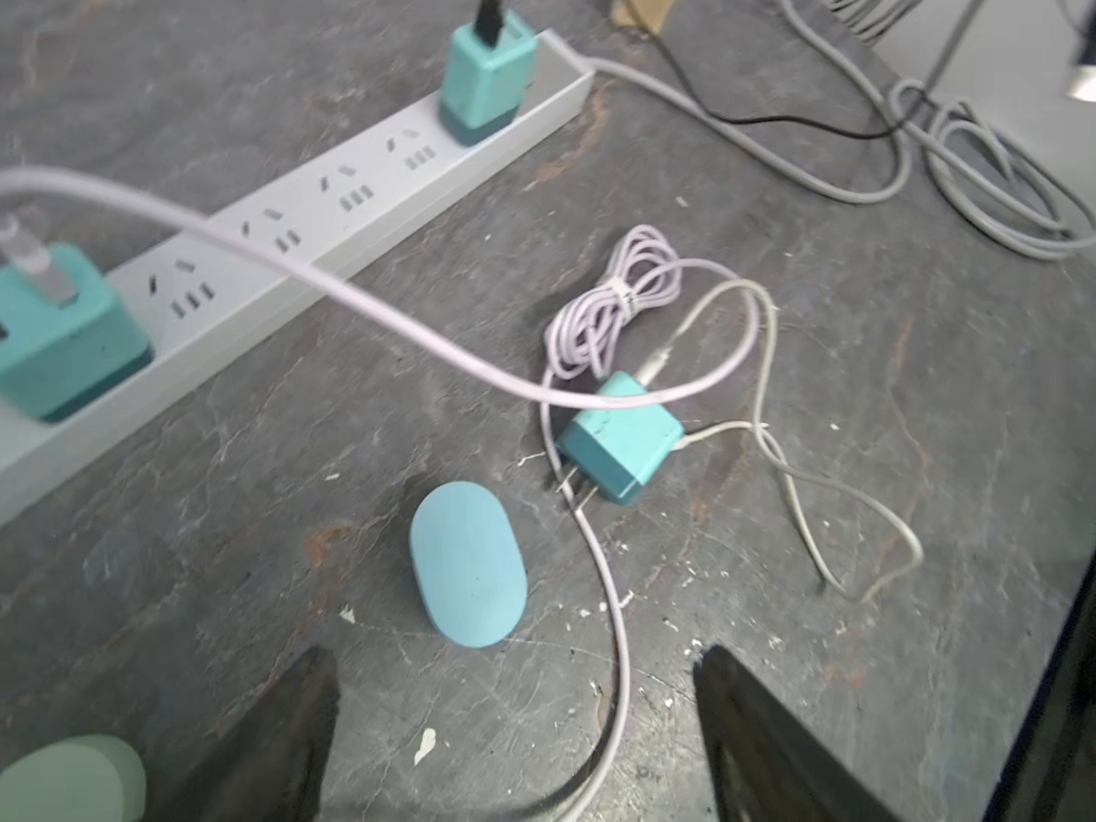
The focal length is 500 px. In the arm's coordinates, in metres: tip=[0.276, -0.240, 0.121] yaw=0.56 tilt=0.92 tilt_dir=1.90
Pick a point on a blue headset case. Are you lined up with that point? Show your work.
Blue headset case: at (467, 562)
Going straight down, the gripper lands at: (427, 640)
Error right in the picture ~ 0.010 m
Error up in the picture ~ 0.026 m
Picture right, in the arm's axes = (cos(yaw), sin(yaw)) = (cos(0.56), sin(0.56)) = (0.847, 0.531)
Picture up, in the arm's axes = (-sin(yaw), cos(yaw)) = (-0.531, 0.847)
Move = error right * picture right + error up * picture up = 0.010 * (0.847, 0.531) + 0.026 * (-0.531, 0.847) = (-0.005, 0.027) m
Goal = tip + move = (0.276, -0.240) + (-0.005, 0.027) = (0.271, -0.213) m
Distance to move = sqrt((-0.005)**2 + 0.027**2) = 0.027 m
Lined up (within 0.02 m)? 0.027 >= 0.02, so no
